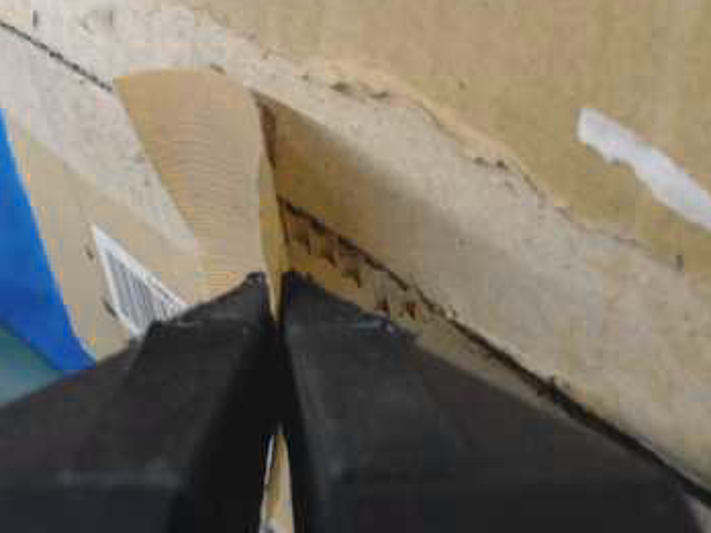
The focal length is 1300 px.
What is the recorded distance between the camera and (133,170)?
226 millimetres

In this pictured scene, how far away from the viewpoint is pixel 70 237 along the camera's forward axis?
283 millimetres

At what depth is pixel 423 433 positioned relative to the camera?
0.09 m

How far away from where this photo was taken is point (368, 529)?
0.238 ft

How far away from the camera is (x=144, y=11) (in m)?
0.19

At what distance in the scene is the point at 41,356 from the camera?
2.275ft

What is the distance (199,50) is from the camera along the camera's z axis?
0.18 m
